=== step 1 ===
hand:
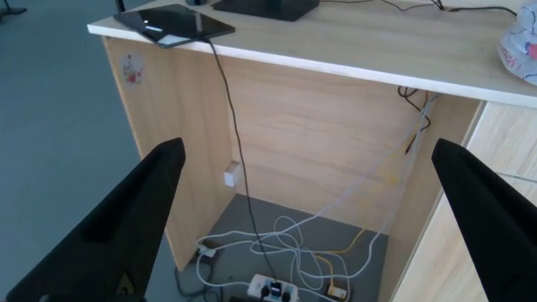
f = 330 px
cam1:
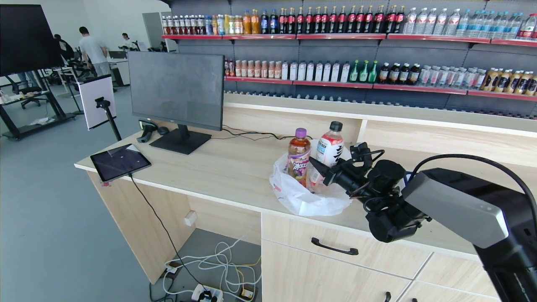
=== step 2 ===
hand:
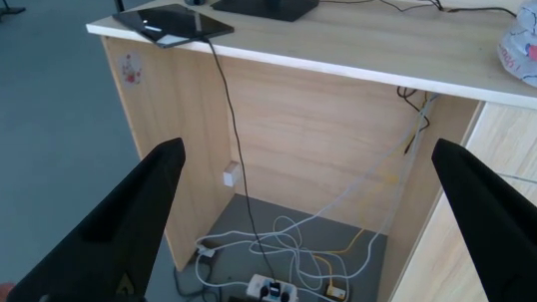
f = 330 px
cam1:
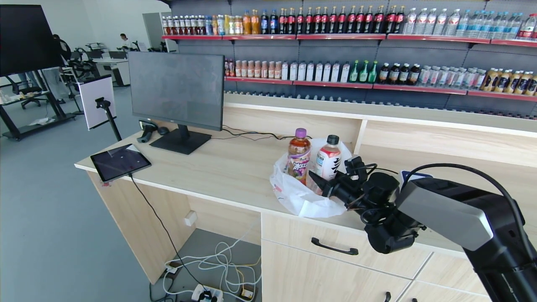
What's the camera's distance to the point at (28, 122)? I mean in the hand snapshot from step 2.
around 1800 millimetres
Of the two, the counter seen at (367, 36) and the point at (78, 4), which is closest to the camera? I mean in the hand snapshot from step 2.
the counter seen at (367, 36)
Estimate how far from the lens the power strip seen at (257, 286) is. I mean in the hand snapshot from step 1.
around 1087 millimetres
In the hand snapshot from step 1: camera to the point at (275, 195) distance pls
around 1350 millimetres
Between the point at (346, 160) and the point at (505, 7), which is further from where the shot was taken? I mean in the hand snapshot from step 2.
the point at (346, 160)
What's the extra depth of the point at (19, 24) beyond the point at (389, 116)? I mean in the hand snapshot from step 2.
around 1682 millimetres
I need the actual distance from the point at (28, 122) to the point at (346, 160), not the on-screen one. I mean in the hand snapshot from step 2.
around 1679 millimetres
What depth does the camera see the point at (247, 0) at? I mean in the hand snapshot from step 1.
around 752 millimetres
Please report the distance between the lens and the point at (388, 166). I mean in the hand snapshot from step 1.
around 1058 millimetres
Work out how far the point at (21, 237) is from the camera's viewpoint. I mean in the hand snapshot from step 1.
around 1290 millimetres
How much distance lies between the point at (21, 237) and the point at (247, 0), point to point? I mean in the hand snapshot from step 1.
around 1232 millimetres
